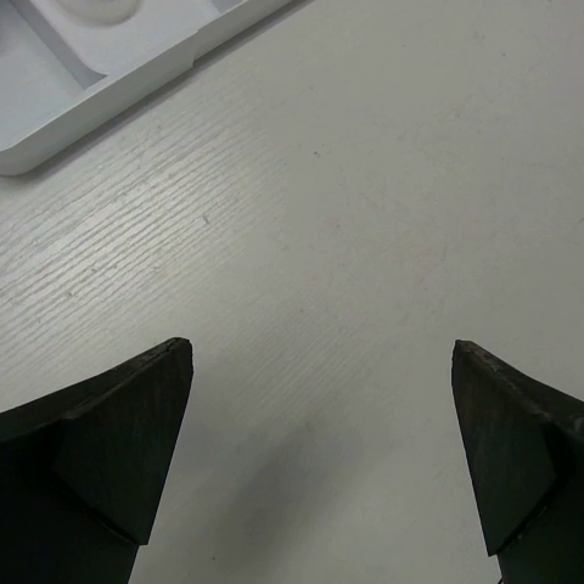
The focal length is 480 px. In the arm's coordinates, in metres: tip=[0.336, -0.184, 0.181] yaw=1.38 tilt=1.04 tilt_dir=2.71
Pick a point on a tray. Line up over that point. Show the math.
Tray: at (51, 76)
Where the gripper would land: (229, 348)
Offset right in the picture ≈ -0.108 m
Offset up in the picture ≈ 0.155 m
Picture right, in the arm's axes = (cos(yaw), sin(yaw)) = (cos(1.38), sin(1.38)) = (0.190, 0.982)
Picture up, in the arm's axes = (-sin(yaw), cos(yaw)) = (-0.982, 0.190)
Move = offset right · picture right + offset up · picture up = -0.108 · (0.190, 0.982) + 0.155 · (-0.982, 0.190) = (-0.173, -0.077) m
Target = tip + move = (0.336, -0.184) + (-0.173, -0.077) = (0.163, -0.261) m
Length of the move = √((-0.173)² + (-0.077)²) = 0.189 m
Lined up before moving (within 0.02 m)? 0.189 ≥ 0.02, so no
